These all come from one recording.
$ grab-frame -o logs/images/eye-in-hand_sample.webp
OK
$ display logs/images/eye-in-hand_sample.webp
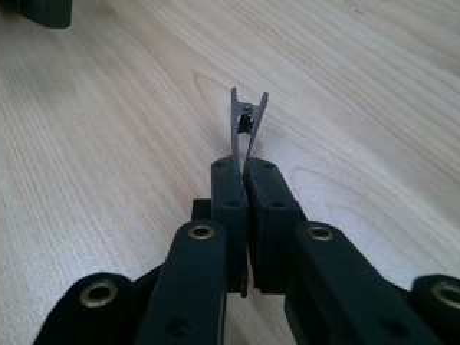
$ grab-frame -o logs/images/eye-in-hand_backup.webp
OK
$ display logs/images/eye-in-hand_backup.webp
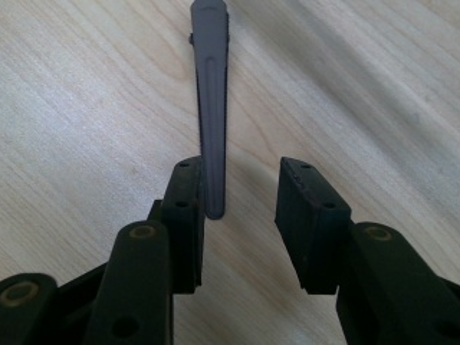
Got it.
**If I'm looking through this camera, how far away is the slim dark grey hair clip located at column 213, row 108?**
11.3 centimeters.

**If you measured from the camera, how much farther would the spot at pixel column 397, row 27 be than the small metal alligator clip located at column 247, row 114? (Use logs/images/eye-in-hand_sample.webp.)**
6.4 centimeters.

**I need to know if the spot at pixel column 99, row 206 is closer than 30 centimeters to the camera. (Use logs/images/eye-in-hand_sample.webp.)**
Yes.

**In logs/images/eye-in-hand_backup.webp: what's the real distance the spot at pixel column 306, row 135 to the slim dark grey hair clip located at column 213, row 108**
3.7 centimeters.

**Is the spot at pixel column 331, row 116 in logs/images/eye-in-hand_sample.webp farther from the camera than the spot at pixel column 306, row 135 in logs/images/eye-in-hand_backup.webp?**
Yes.

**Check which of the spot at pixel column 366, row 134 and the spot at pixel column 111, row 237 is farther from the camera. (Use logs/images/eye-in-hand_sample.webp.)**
The spot at pixel column 366, row 134.

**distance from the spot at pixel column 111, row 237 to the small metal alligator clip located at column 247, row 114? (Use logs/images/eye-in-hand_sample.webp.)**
6.9 centimeters.

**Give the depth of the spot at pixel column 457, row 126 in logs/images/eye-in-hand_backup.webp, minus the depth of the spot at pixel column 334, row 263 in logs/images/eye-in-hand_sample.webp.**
5.6 centimeters.

